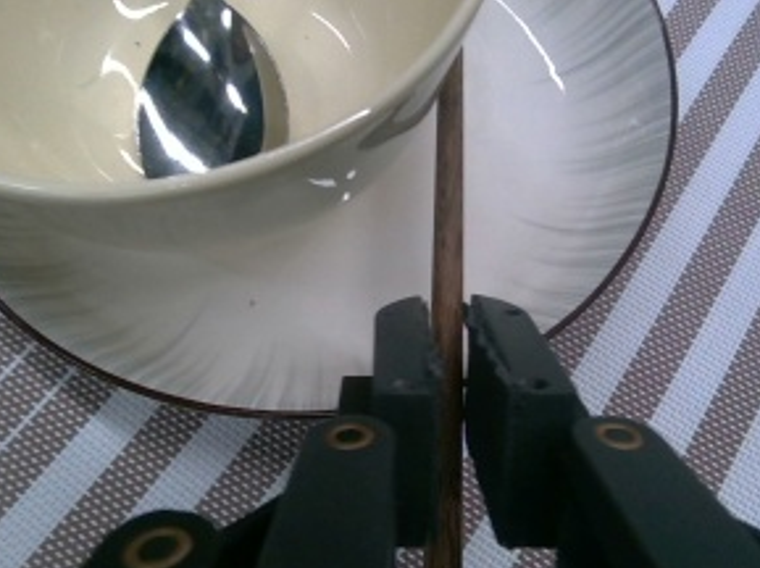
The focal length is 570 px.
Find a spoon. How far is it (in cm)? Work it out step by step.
Pixel: (201, 82)
Endpoints: (141, 90), (280, 81)
Span in the image = √((280 - 141)² + (90 - 81)²) = 139 px
Actual span ≈ 3.0 cm
Depth = focal length × actual span / span in the image = 570 × 3.0 / 139 = 12.3 cm
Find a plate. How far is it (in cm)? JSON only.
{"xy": [574, 166], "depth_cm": 15.2}
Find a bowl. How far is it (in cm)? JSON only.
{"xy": [103, 206], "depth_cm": 7.9}
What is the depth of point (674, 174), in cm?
17.0
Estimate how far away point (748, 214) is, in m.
0.168
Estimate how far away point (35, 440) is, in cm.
13.6
